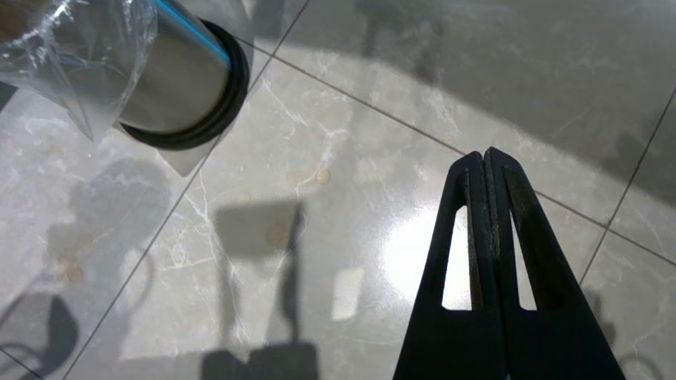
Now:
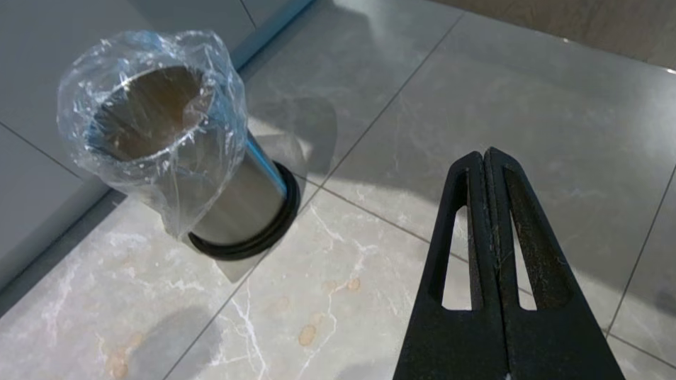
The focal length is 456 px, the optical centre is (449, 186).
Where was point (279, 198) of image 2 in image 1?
[222, 71]
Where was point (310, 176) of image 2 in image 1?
[257, 42]
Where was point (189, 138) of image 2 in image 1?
[64, 14]
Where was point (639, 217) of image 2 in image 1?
[655, 93]
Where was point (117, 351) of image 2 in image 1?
[67, 255]
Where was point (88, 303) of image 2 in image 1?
[18, 202]
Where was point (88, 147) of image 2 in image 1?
out of view
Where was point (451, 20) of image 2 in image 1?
out of view
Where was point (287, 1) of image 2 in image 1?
out of view
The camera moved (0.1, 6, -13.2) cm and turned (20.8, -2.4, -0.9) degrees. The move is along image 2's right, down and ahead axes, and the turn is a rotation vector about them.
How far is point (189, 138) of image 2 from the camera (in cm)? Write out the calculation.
Same point in image 1: (64, 14)
Lens distortion: too large to triangulate
Estimated depth: about 62.3 cm
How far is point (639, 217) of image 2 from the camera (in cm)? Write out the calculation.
Same point in image 1: (655, 93)
Lens distortion: small
Corrected for the turn = (655, 93) rotated by (-20.8, 2.4, 0.9) degrees = (677, 264)
Shift in y = 264 - 217 = 47 px
Pixels from centre = 264 - 186 = 78 px
Depth = (focal length * move down - pixels from centre * move ahead) / shift = (456 * 6 - 78 * (-13.2)) / 47 = (2736 - (-1029.6)) / 47 = 3765.6 / 47 = 80.1 cm
